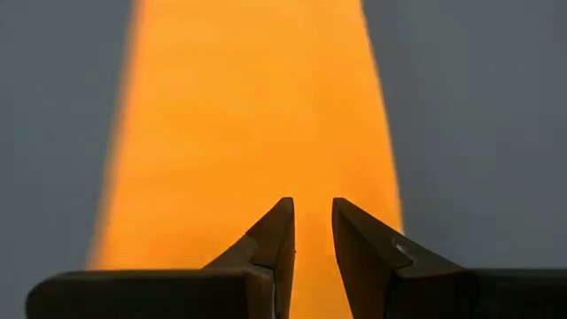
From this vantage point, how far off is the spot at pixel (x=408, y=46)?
17.8 cm
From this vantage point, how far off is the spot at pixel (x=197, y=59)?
18.1 cm
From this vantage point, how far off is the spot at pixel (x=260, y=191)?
15.8 cm
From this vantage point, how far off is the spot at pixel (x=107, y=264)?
15.2 cm
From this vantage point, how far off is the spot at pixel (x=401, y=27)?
18.1 cm
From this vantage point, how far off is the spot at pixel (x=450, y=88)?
17.0 cm
